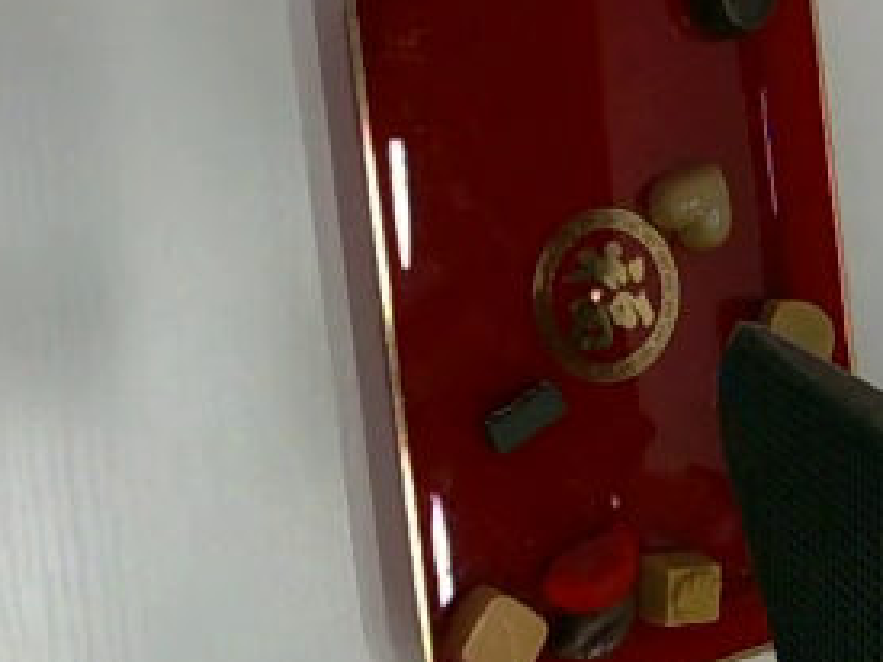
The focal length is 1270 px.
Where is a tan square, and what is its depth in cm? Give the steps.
Position in the image: (682, 583)
Endpoints: (640, 589), (720, 589)
Size in pixels = 720 - 640 = 80 px
Real size ~ 2.5 cm
Depth = focal length * real size / size in pixels = 1270 * 2.5 / 80 = 39.7 cm
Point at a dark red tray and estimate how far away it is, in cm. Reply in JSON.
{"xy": [537, 75], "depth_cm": 39.0}
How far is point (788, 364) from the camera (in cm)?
13.0
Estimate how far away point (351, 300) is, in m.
0.367
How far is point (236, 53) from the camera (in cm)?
35.4
